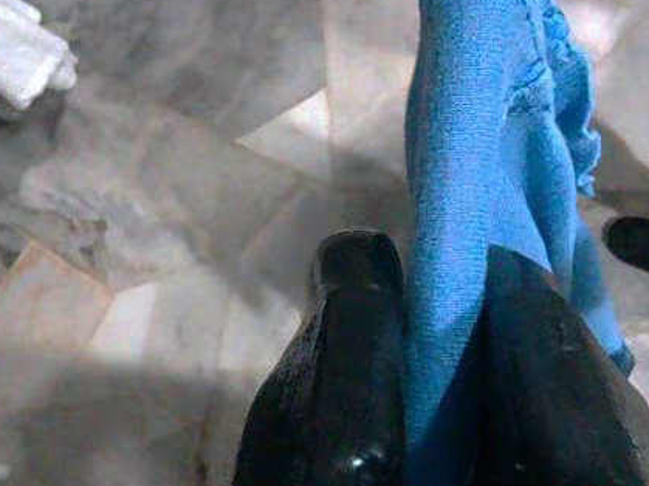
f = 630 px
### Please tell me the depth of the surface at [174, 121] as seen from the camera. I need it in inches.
40.7in

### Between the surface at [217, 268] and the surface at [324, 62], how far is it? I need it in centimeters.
36.0cm

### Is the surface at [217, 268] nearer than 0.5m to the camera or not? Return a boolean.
false

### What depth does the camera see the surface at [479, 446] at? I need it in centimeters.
7.0cm

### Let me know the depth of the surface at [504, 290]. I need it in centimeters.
7.3cm

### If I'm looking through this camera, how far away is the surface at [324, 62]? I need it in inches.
38.9in

